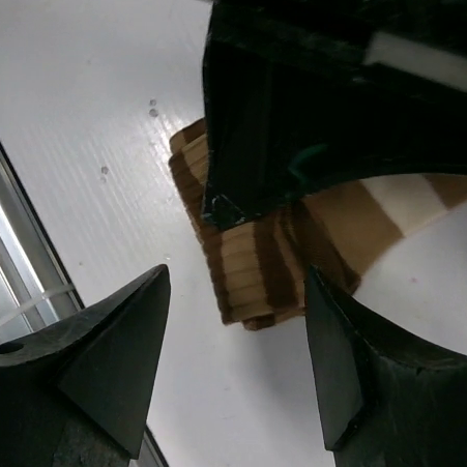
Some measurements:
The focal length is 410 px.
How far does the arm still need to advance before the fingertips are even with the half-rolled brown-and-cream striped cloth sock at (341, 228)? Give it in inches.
The remaining forward travel before the fingers are even with the half-rolled brown-and-cream striped cloth sock at (341, 228) is 1.4 in.

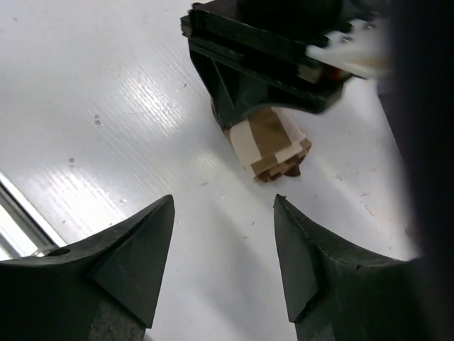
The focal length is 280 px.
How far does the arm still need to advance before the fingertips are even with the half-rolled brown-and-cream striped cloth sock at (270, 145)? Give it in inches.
The remaining forward travel before the fingers are even with the half-rolled brown-and-cream striped cloth sock at (270, 145) is 2.6 in.

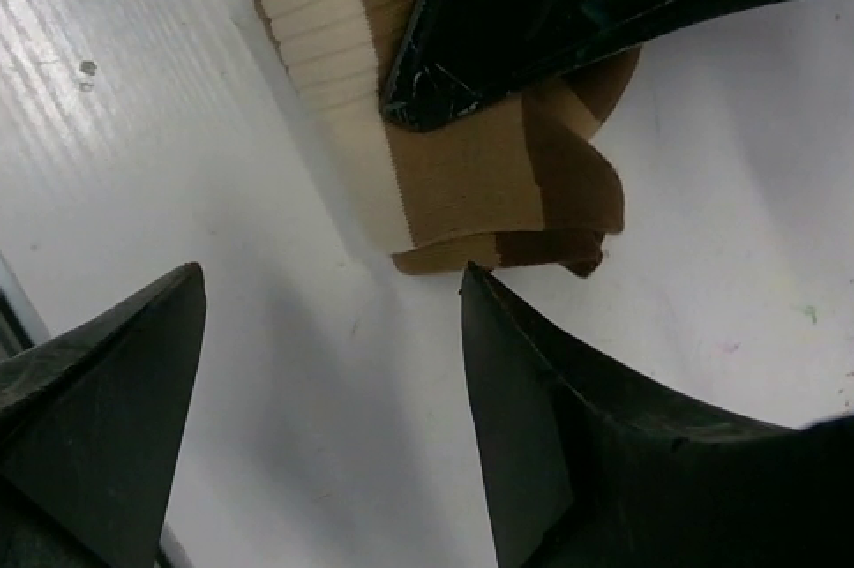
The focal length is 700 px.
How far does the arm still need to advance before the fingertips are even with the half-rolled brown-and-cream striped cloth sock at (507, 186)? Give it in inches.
The remaining forward travel before the fingers are even with the half-rolled brown-and-cream striped cloth sock at (507, 186) is 0.8 in.

